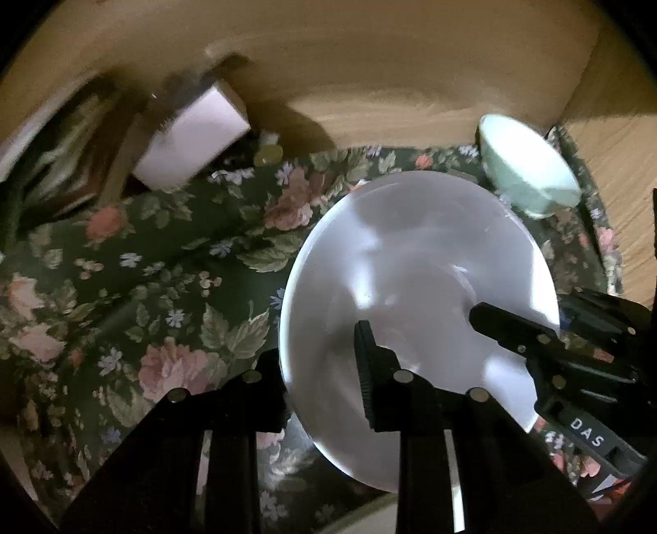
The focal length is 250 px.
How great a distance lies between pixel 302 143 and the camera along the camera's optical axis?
216 millimetres

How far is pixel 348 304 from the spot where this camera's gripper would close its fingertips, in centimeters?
1.8

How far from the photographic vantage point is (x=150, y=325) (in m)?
0.143

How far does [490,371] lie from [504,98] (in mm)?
293

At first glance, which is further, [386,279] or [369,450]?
[386,279]

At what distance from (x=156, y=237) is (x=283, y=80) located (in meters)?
0.149

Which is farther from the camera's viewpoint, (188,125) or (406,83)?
(406,83)

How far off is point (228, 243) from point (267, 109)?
11.6 cm

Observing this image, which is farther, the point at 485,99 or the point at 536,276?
the point at 485,99

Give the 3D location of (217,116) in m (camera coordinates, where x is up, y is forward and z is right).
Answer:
(0.079, 0.107, -0.059)

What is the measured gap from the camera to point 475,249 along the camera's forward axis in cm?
13.2

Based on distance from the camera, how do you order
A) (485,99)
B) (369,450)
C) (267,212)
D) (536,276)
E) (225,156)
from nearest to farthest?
(369,450) → (536,276) → (225,156) → (267,212) → (485,99)

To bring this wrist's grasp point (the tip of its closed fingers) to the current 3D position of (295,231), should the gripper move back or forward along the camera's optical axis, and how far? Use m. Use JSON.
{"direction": "forward", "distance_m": 0.053}

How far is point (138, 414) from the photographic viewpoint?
114 mm

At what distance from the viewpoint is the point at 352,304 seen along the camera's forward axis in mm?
128

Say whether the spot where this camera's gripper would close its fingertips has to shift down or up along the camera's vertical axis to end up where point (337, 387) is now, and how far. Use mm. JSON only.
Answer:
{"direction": "down", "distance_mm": 24}

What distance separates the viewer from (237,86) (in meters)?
0.148

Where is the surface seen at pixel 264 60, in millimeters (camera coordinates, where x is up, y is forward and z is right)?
(151, 136, -47)

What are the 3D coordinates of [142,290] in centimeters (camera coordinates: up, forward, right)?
(-1.8, 14.7, -13.6)

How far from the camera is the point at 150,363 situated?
0.131m

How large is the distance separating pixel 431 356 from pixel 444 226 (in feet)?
0.240

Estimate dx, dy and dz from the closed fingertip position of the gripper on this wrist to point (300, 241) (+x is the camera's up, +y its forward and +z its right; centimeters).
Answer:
(5.1, 4.5, -2.0)

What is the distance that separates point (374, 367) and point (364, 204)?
0.215 ft

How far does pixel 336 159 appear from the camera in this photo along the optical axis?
0.594 ft

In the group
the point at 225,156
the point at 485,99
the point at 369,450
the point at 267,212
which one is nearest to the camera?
the point at 369,450

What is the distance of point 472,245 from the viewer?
0.431 feet

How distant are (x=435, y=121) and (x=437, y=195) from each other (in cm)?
17.0
